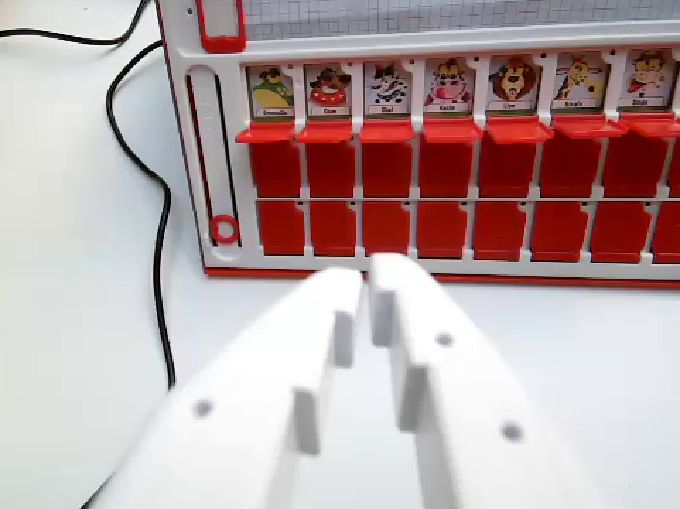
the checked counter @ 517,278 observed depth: can't see any checked counter
